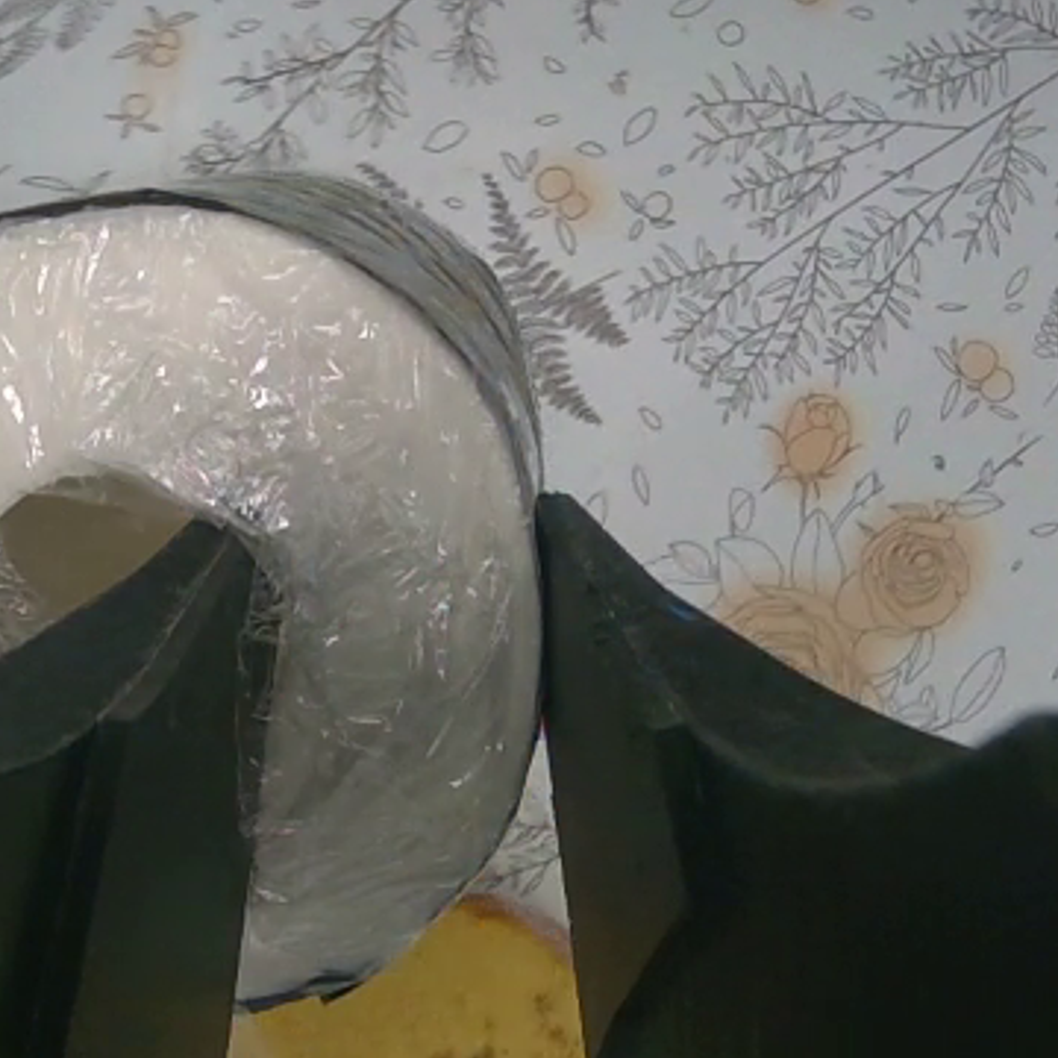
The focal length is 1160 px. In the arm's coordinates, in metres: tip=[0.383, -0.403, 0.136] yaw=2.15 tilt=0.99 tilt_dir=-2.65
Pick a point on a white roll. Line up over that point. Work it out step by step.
White roll: at (192, 351)
Where the gripper would land: (404, 514)
Offset right in the image ≈ -0.026 m
Offset up in the image ≈ 0.018 m
Image right, in the arm's axes = (cos(yaw), sin(yaw)) = (cos(2.15), sin(2.15)) = (-0.547, 0.837)
Image up, in the arm's axes = (-sin(yaw), cos(yaw)) = (-0.837, -0.547)
Move = offset right * image right + offset up * image up = -0.026 * (-0.547, 0.837) + 0.018 * (-0.837, -0.547) = (-0.001, -0.032) m
New position = tip + move = (0.383, -0.403) + (-0.001, -0.032) = (0.382, -0.435) m
Length of the move = sqrt((-0.001)^2 + (-0.032)^2) = 0.032 m
Lined up to begin with (within 0.02 m)? 0.032 >= 0.02, so no
